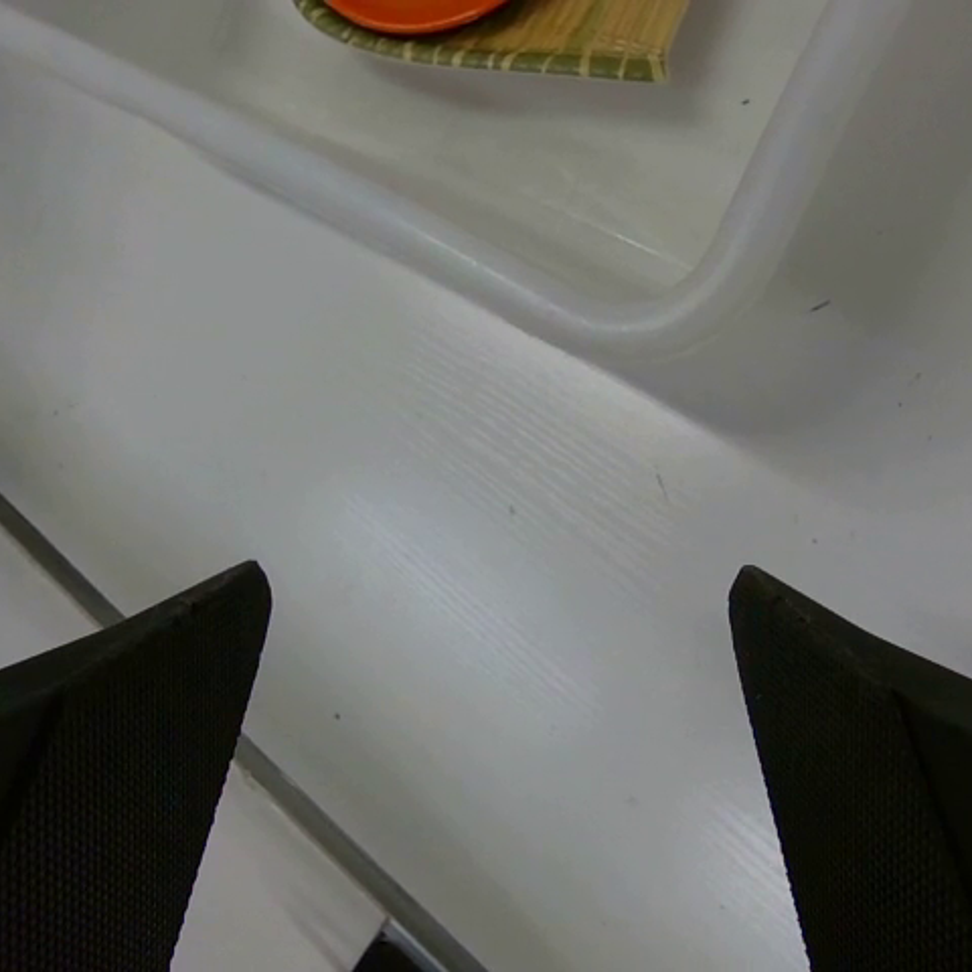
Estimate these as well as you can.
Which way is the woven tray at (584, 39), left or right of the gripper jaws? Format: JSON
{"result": "right"}
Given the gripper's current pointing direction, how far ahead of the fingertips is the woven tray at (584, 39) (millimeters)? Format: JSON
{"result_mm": 257}
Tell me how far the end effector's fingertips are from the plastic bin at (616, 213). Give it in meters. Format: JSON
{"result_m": 0.244}
